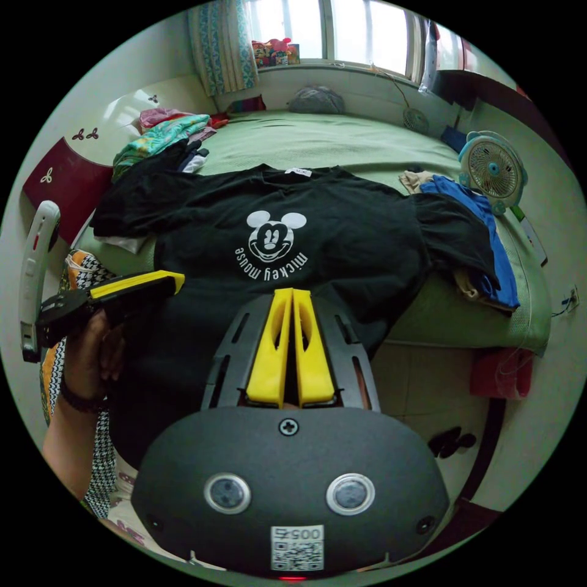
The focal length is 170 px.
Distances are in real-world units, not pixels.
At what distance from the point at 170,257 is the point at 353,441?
16.13 inches

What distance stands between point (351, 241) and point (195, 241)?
0.985 ft

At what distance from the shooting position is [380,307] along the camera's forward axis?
0.689 ft

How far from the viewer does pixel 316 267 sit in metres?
0.252

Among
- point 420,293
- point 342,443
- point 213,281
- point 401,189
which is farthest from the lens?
point 401,189

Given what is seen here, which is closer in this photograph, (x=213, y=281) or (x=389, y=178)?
(x=213, y=281)

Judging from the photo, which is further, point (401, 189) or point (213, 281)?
point (401, 189)

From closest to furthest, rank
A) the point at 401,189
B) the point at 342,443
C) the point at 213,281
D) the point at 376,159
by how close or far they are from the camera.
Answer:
the point at 342,443 → the point at 213,281 → the point at 401,189 → the point at 376,159

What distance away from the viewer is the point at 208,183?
36.9 centimetres

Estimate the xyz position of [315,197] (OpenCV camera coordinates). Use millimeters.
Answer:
(45, -210, 319)

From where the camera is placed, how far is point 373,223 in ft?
0.890

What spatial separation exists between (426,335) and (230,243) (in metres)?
0.402

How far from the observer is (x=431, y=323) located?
0.241 m

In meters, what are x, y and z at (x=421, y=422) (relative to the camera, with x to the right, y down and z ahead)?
(0.553, 0.540, 0.493)

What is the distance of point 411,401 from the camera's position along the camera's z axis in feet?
1.763

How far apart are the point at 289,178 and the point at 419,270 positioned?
33.3cm

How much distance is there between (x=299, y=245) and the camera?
0.267 metres

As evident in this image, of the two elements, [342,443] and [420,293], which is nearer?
[342,443]

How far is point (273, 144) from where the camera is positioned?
0.455 metres

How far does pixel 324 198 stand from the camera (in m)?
0.315

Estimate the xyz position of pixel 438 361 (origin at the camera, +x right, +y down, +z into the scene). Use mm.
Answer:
(659, 291, 583)

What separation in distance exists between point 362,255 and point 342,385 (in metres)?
0.229

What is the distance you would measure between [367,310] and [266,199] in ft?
0.980
